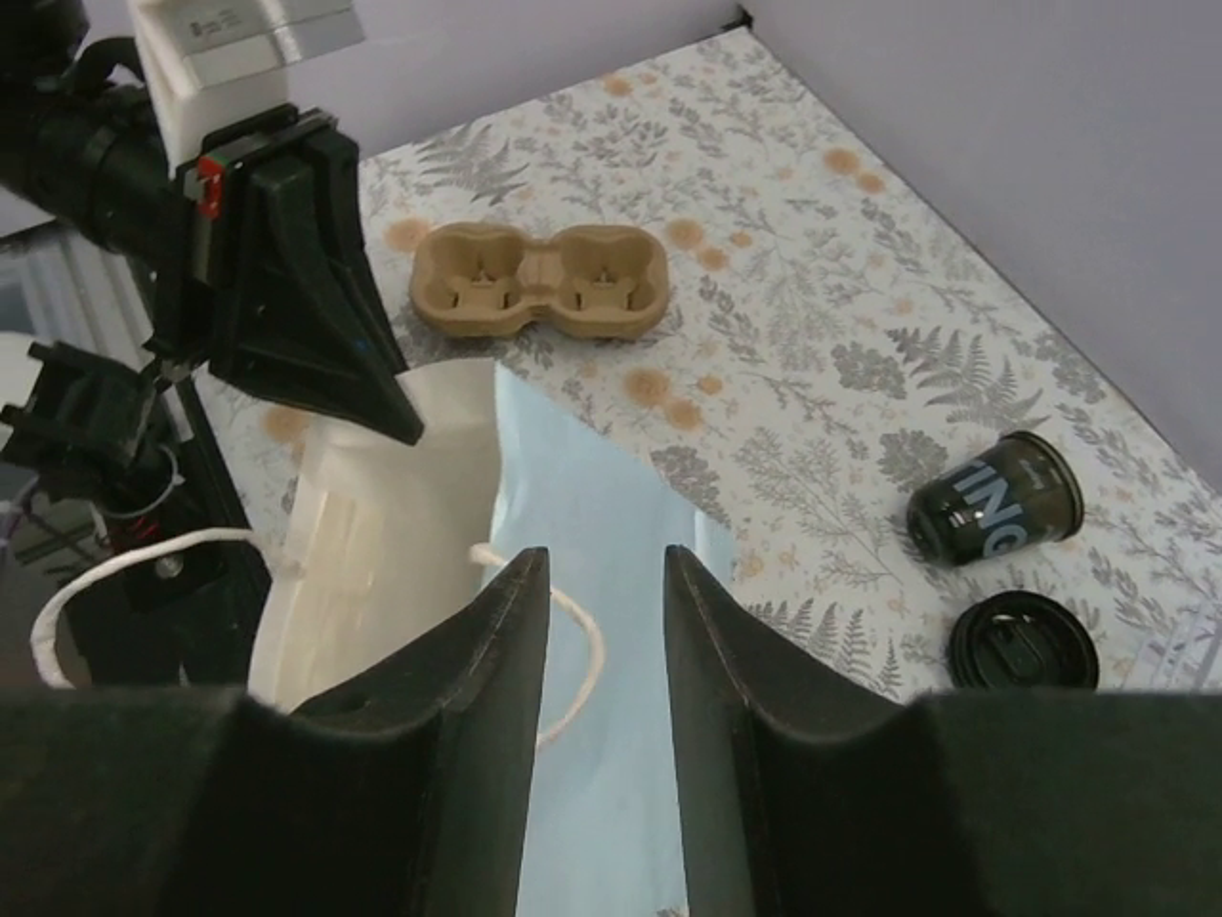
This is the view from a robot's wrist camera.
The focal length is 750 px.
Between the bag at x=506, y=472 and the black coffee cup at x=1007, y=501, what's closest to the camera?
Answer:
bag
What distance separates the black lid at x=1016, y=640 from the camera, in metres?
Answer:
0.525
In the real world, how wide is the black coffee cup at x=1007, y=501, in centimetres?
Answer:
7.3
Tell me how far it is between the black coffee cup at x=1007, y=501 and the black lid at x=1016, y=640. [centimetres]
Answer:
9.8
